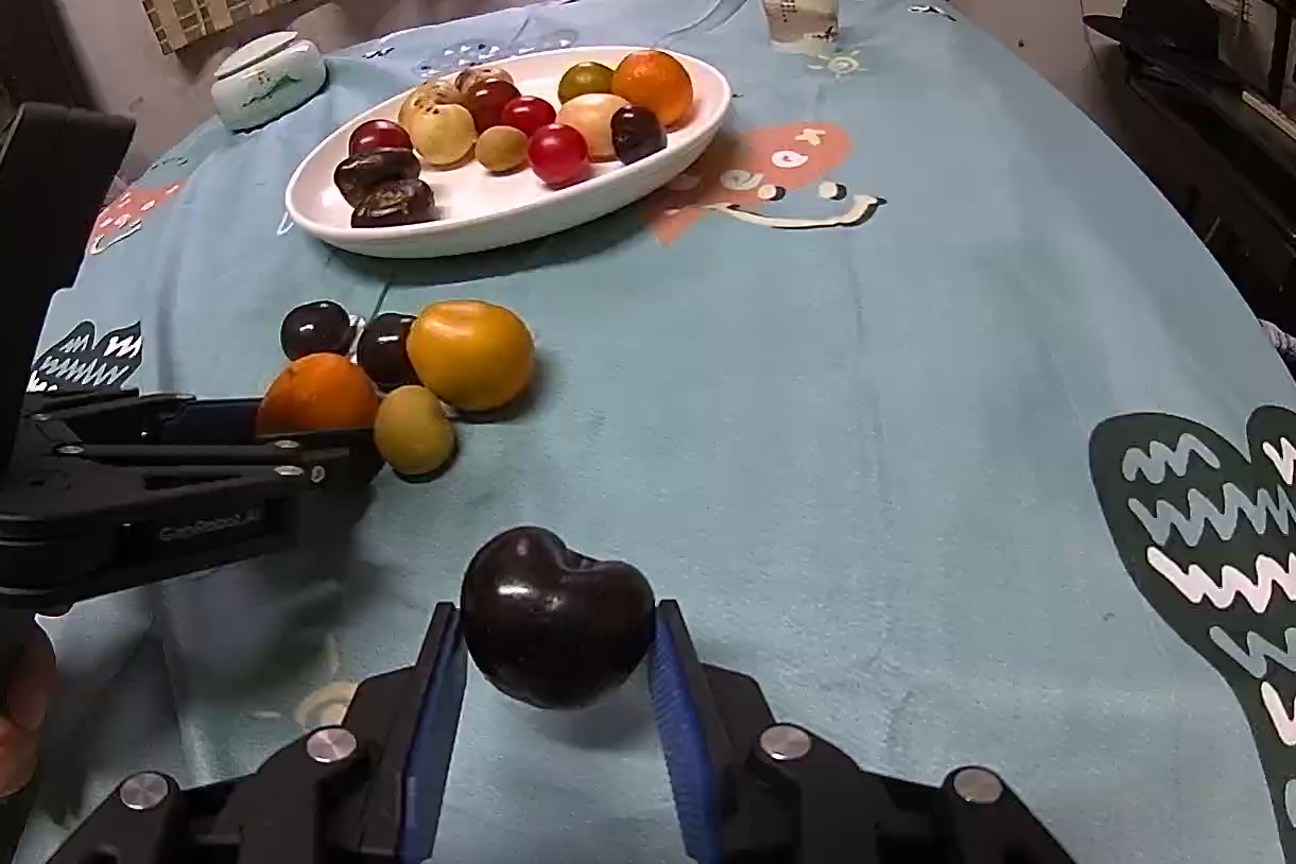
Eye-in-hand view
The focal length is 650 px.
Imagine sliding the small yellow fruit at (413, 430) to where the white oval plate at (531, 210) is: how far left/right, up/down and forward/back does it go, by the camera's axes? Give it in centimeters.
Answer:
right by 3.4 cm, up by 9.0 cm, forward by 4.8 cm
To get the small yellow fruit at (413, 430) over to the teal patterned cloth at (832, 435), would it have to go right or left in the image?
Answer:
right
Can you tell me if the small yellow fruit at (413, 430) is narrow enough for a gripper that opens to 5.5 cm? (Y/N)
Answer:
Y
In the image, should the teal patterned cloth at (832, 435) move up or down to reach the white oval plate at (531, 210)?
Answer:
up
